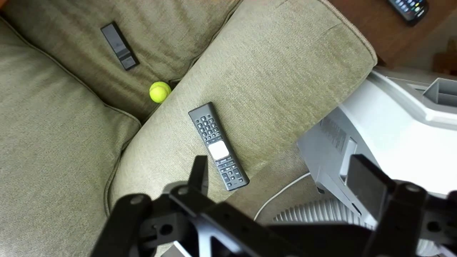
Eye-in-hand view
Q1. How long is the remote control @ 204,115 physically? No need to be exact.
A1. My estimate is 18 cm.

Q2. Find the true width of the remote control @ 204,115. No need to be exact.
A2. Close to 4 cm.

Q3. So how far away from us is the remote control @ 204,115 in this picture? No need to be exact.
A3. That's 51 cm.

